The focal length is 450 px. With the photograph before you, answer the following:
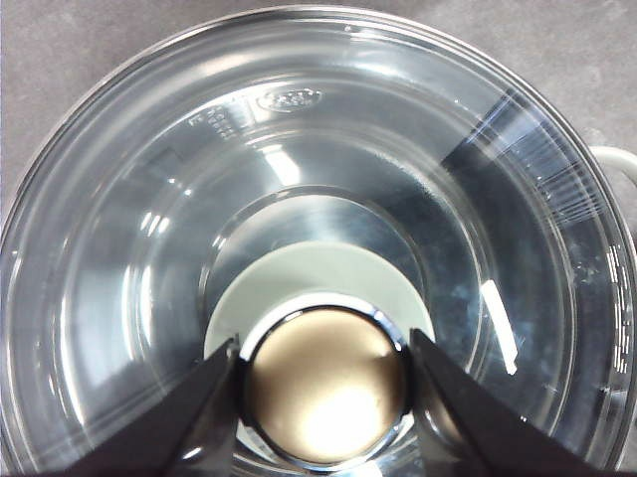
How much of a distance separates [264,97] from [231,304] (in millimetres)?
95

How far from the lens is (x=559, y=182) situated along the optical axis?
7.15 inches

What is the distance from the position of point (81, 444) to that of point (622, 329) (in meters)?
0.215

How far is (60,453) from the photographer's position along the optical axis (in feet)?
0.561

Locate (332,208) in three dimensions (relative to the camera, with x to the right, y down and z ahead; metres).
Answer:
(0.001, -0.018, 0.273)

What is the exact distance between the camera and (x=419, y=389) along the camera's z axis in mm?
100

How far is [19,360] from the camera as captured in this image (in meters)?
0.168

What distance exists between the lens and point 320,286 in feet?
0.416

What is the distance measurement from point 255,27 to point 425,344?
12.8 cm

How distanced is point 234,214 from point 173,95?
0.324ft

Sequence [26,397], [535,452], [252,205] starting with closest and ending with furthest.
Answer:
[535,452], [26,397], [252,205]

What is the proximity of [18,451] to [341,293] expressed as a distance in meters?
0.143

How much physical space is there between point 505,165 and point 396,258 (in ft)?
0.326

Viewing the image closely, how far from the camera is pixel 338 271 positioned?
0.132 m

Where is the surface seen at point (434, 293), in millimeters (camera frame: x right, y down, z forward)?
(61, 33, 268)

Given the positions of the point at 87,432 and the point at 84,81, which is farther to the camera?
the point at 84,81

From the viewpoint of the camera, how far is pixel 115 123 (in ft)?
0.553

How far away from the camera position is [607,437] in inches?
6.86

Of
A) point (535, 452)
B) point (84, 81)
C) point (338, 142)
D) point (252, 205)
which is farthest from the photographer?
point (84, 81)

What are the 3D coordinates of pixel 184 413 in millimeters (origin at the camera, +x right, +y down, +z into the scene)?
(-26, 31, 80)

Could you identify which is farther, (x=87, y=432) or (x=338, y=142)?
(x=338, y=142)

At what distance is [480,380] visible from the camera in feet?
0.795
